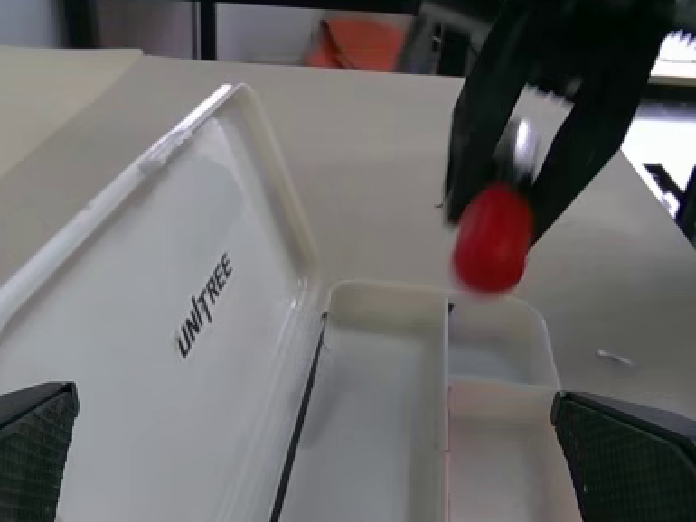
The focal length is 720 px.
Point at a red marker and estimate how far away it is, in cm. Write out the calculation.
Position in the image: (494, 237)
Edge pixels: (459, 231), (528, 245)
Span in pixels = sqrt((528 - 459)**2 + (245 - 231)**2) = 70 px
Actual span ~ 1.9 cm
Distance from the camera = focal length * actual span / span in pixels = 720 * 1.9 / 70 = 19.5 cm
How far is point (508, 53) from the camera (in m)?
0.20
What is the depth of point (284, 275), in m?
0.31
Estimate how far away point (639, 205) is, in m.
0.45
